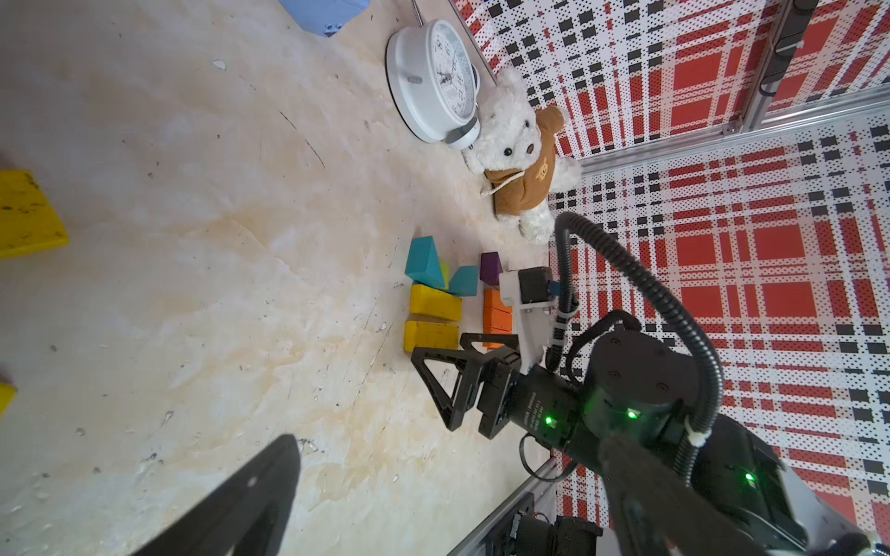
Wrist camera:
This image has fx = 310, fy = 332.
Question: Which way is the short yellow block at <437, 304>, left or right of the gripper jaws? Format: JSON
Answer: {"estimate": "left"}

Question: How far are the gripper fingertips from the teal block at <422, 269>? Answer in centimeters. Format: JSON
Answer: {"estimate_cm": 24.7}

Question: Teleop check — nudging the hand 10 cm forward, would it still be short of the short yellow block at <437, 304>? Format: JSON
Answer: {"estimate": true}

